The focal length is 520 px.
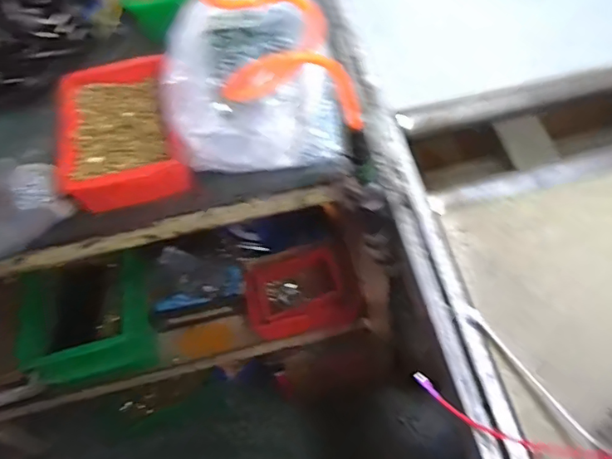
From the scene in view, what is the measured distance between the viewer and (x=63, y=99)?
70.3cm

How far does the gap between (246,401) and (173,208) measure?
755 mm

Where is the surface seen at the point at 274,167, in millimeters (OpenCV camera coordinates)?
(-36, -74, 631)

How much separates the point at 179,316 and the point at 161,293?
77 mm

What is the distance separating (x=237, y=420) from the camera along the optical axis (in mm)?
1259

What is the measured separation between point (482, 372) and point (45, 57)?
0.721 meters

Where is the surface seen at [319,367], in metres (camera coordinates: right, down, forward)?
(0.034, 0.334, 1.250)

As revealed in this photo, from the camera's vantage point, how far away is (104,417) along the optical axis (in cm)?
127.8

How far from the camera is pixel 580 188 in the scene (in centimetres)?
57.4

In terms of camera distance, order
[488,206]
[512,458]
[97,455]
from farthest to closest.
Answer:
[97,455] > [488,206] > [512,458]

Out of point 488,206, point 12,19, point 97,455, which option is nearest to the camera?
point 488,206

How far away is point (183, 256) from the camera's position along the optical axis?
3.209 ft

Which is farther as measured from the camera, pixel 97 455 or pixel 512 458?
pixel 97 455

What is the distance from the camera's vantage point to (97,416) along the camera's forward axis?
127.9 centimetres

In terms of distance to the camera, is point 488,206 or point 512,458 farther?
point 488,206

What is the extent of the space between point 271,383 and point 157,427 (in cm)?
28.8

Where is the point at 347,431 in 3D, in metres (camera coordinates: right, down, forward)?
(0.095, 0.458, 1.158)

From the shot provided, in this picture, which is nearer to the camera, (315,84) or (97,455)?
(315,84)

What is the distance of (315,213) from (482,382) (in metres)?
0.590

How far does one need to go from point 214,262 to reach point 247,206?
40.8cm

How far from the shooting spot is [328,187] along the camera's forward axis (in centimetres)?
63.9

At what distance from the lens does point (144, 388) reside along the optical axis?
1316 millimetres

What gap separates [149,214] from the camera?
66.2 cm
